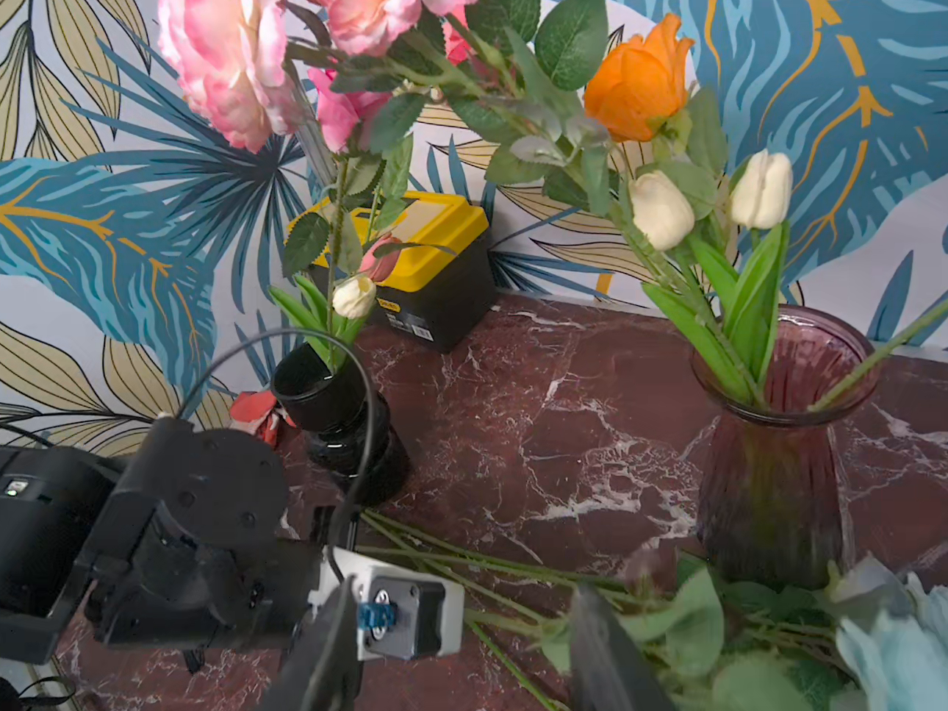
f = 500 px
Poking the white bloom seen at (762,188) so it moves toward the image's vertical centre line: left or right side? right
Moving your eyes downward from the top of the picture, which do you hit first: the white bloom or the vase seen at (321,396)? the white bloom
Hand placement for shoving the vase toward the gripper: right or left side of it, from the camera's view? left
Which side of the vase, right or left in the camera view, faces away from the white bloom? left
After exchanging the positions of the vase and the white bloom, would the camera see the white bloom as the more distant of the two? yes
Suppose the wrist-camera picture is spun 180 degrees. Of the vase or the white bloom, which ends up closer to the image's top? the vase
